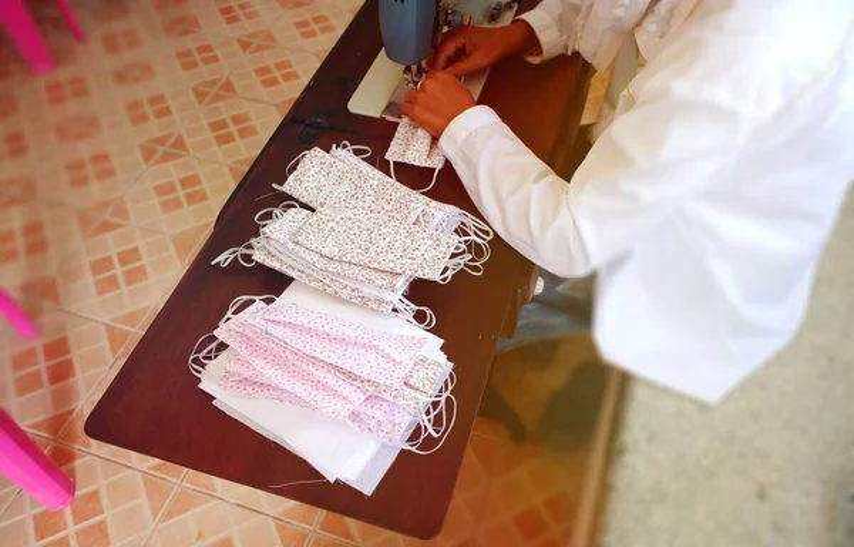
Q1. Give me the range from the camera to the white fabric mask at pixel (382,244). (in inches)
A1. 35.6

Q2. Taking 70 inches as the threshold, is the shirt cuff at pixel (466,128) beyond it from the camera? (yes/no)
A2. No.

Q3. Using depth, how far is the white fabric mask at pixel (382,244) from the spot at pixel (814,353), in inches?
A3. 19.2

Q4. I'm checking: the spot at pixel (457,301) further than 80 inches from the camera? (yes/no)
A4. No.

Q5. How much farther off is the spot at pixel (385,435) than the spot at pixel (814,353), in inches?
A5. 10.8

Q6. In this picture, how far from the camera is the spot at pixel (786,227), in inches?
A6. 22.2

